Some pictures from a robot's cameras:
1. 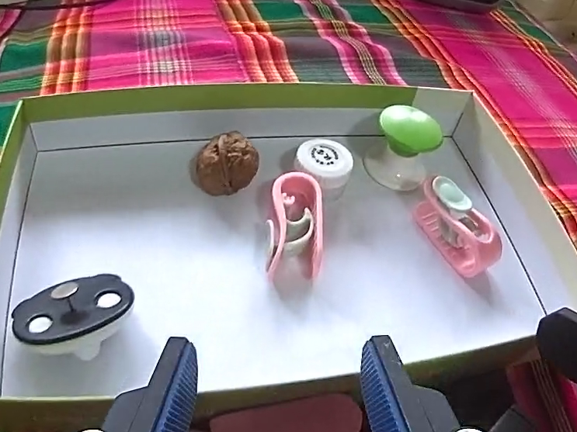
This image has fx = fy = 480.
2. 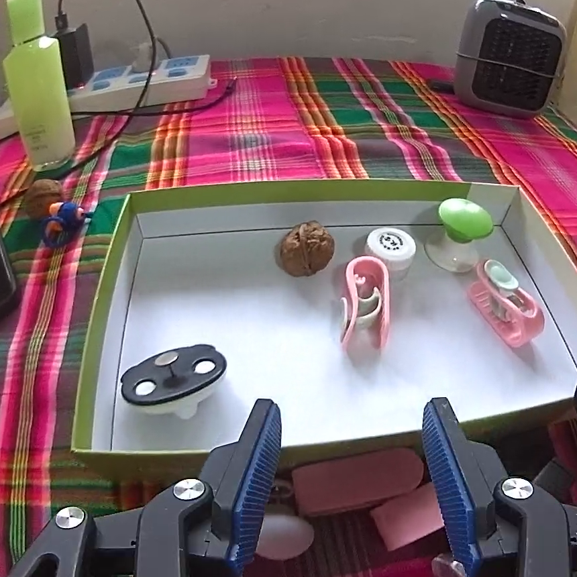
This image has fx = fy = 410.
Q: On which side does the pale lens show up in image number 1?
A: right
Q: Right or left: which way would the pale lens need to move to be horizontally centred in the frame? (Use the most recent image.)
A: left
